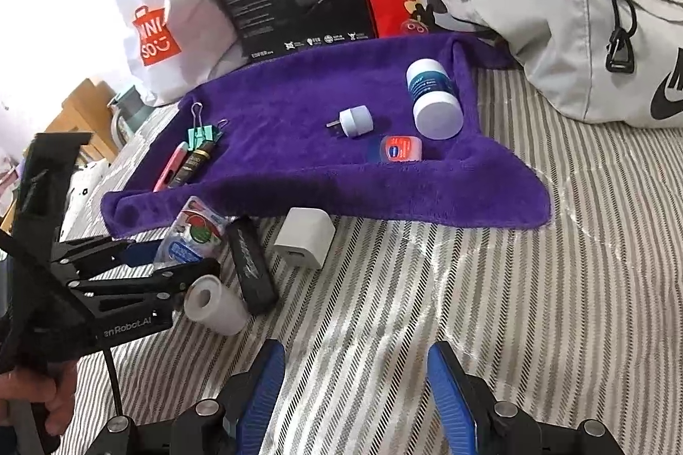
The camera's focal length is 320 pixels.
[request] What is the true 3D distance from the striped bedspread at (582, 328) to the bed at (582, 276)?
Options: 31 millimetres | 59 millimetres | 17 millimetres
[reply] 31 millimetres
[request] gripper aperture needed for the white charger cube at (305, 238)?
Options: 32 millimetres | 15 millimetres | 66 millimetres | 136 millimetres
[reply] 32 millimetres
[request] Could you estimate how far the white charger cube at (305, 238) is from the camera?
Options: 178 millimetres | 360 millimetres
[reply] 178 millimetres
